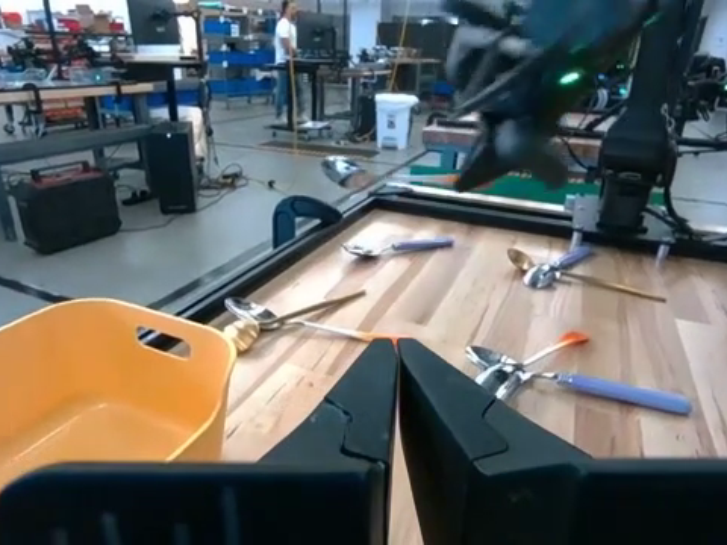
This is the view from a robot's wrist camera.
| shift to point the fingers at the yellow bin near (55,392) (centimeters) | 21 left, then 13 down |
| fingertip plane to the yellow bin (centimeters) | 18 |
